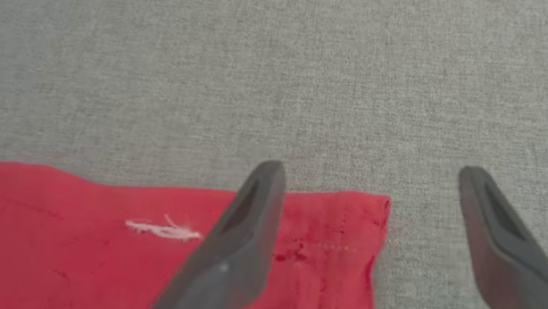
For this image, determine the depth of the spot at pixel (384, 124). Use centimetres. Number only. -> 16.7
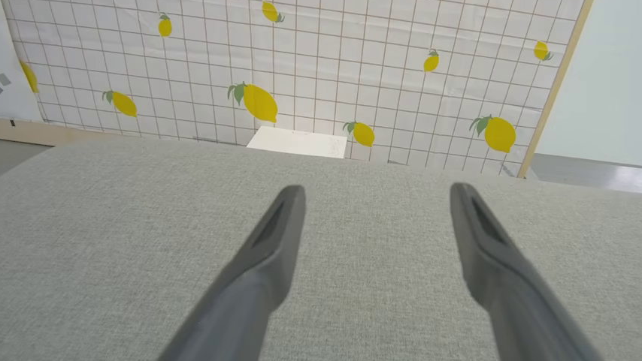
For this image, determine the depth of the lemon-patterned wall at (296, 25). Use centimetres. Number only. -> 78.7
